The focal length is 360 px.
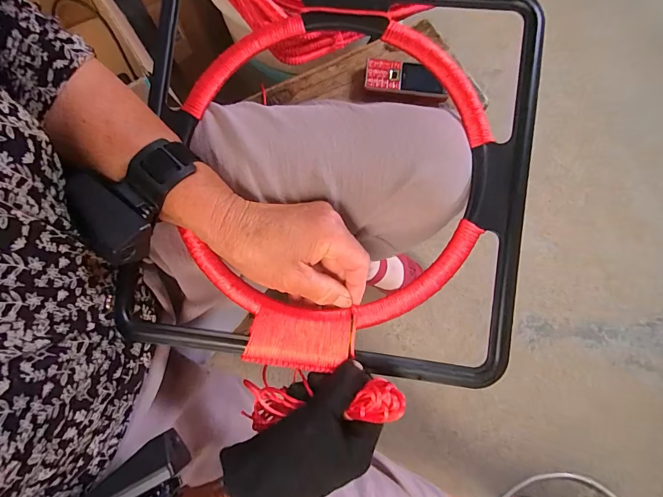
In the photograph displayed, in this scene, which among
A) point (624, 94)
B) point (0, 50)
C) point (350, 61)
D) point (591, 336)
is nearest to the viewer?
point (0, 50)

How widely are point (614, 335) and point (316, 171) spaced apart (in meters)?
0.84

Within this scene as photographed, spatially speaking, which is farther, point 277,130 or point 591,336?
point 591,336

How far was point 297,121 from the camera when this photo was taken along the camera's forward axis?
0.30 metres

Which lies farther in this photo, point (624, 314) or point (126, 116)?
point (624, 314)

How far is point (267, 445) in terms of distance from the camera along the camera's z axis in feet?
0.91

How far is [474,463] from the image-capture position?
744mm

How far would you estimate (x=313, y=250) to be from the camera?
26.8 centimetres

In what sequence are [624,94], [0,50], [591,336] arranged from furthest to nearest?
[624,94]
[591,336]
[0,50]

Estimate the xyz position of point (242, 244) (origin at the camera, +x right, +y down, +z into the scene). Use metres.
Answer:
(-0.066, -0.004, 0.260)

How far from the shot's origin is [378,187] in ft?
0.96

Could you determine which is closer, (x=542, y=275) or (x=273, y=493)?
(x=273, y=493)

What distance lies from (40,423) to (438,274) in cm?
28.4

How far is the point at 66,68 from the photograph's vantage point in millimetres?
230

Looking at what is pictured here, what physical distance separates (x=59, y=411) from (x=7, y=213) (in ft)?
0.40

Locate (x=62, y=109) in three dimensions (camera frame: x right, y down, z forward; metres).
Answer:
(-0.187, -0.097, 0.233)

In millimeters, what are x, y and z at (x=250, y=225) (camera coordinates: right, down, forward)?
(-60, -18, 263)

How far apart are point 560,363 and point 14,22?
96.6cm

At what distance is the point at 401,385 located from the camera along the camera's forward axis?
2.542ft

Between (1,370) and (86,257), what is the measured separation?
8.4cm

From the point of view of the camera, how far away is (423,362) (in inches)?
12.22

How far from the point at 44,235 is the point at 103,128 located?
8.8cm

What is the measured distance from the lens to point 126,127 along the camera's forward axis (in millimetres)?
247
